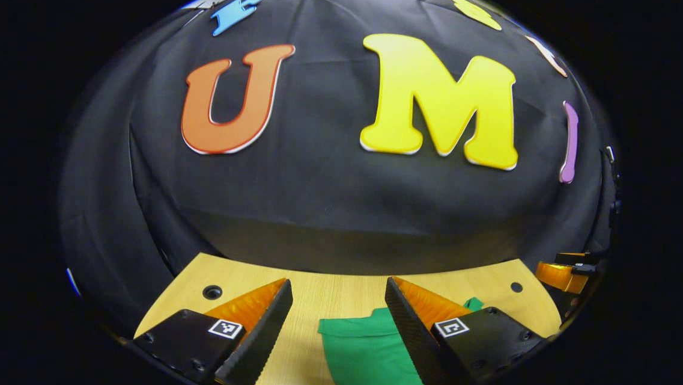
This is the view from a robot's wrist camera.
Input: Is there a pale wooden table in this image?
Output: yes
Input: Is it the spot at [223, 143] or the spot at [478, 258] that's farther from the camera?
Output: spot at [478, 258]
Input: depth of the spot at [483, 282]
[inches] Just the number.
Output: 15.2
